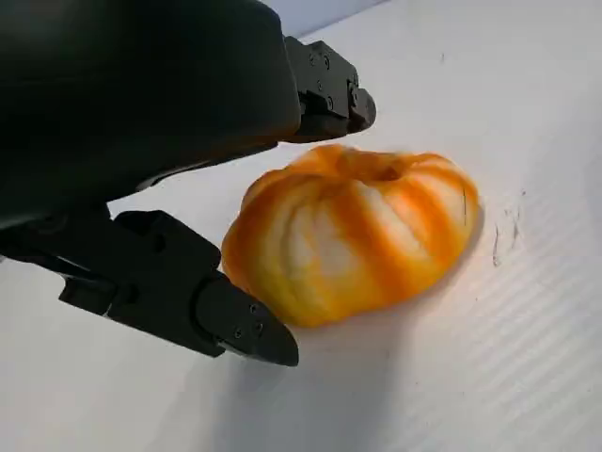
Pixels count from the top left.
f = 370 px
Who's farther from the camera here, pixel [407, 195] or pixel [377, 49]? Pixel [377, 49]
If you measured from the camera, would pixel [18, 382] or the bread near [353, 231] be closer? The bread near [353, 231]
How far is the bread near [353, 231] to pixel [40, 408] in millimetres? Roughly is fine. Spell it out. Two hundred twenty-five millimetres
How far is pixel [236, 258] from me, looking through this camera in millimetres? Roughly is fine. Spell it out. One hundred fifty-two millimetres
